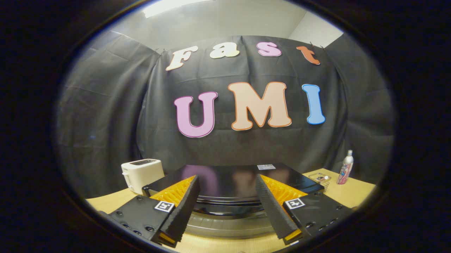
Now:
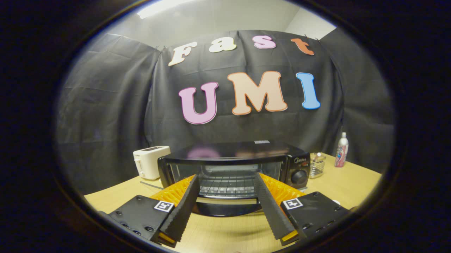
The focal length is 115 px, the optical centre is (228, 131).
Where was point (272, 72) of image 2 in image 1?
[277, 83]
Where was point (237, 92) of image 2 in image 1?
[238, 105]
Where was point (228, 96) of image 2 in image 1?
[227, 108]
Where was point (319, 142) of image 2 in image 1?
[322, 158]
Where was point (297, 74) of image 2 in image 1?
[303, 86]
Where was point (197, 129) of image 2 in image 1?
[192, 142]
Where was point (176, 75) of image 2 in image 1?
[173, 81]
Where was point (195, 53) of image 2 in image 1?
[195, 59]
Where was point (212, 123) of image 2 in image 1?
[209, 137]
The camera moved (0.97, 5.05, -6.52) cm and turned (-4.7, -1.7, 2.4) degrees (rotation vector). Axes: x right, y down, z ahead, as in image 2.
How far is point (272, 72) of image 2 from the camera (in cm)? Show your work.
Match in image 1: (277, 83)
Lens distortion: too large to triangulate
Depth ≈ 63.7 cm
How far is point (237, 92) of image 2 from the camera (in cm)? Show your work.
Match in image 1: (238, 105)
Lens distortion: too large to triangulate
Depth ≈ 67.4 cm
